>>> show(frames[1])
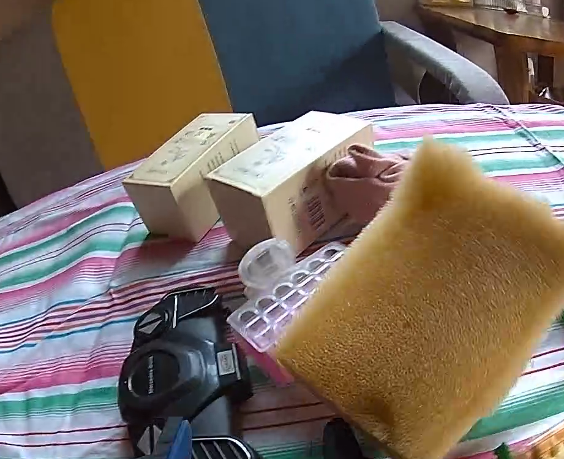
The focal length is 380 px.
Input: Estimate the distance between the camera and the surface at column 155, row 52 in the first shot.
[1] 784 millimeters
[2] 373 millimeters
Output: [1]
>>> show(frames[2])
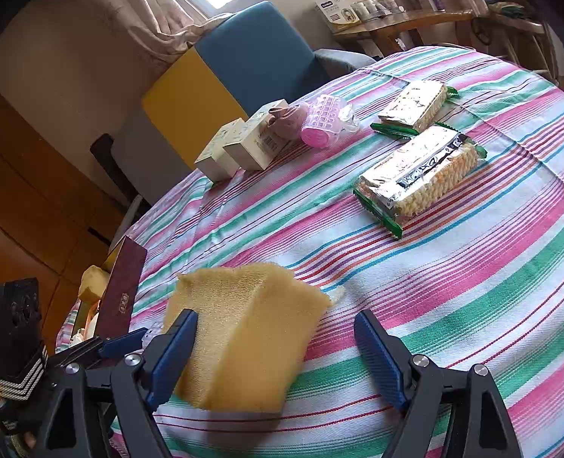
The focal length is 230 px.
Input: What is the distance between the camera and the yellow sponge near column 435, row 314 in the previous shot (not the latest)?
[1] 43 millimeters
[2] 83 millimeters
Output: [2]
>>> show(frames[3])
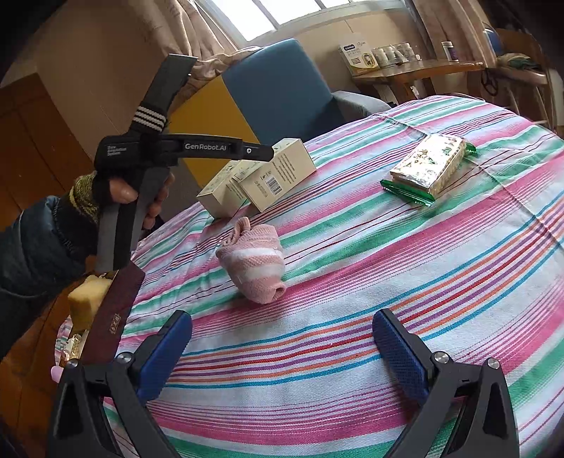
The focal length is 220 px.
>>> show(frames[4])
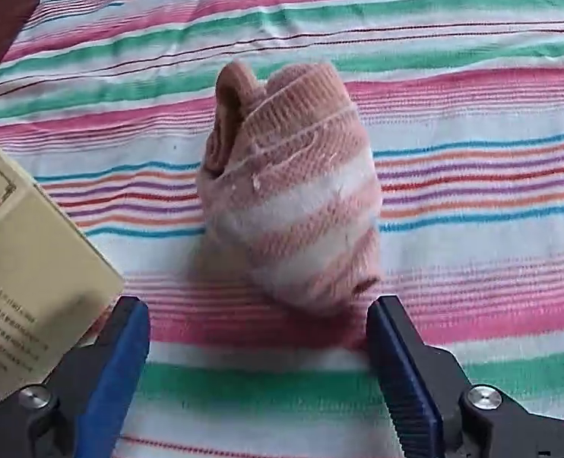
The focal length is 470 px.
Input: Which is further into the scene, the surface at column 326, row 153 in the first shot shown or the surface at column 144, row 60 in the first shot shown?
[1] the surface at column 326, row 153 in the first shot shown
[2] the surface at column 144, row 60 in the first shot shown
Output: [2]
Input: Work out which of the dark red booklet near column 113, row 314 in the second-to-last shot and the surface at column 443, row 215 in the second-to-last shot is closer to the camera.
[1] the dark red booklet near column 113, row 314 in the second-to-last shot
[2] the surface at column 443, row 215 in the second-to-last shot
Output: [2]
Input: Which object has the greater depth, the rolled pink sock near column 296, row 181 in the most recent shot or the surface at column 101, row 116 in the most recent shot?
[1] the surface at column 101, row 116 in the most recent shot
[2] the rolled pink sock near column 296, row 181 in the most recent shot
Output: [1]
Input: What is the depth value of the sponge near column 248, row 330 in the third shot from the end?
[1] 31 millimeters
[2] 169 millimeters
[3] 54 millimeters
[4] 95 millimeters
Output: [4]
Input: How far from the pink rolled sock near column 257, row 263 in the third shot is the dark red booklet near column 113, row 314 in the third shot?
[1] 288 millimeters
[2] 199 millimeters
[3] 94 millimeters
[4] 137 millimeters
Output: [1]
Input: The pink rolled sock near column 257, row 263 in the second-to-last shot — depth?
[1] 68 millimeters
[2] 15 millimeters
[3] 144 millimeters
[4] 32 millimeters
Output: [3]
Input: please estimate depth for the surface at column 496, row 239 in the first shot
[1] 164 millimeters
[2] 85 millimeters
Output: [2]
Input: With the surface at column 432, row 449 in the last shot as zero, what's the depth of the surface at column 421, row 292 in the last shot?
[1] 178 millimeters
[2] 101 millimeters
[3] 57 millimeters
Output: [3]
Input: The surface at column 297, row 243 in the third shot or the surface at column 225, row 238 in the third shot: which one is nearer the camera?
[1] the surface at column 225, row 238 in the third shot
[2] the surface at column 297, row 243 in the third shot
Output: [2]
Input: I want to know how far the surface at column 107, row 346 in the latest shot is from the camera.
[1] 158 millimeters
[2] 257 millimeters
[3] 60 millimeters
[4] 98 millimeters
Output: [4]
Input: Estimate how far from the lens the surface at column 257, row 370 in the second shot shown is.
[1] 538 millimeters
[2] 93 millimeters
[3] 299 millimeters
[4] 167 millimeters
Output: [2]
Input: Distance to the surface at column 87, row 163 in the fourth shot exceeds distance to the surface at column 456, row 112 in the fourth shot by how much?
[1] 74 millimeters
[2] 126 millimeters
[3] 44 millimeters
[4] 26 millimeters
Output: [4]
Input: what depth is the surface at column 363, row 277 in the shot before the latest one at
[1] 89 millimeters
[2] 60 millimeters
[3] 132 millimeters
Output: [3]
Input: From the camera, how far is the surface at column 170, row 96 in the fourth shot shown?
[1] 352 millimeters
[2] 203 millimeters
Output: [2]
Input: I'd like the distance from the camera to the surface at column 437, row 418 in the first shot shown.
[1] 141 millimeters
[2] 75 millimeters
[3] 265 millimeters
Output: [2]
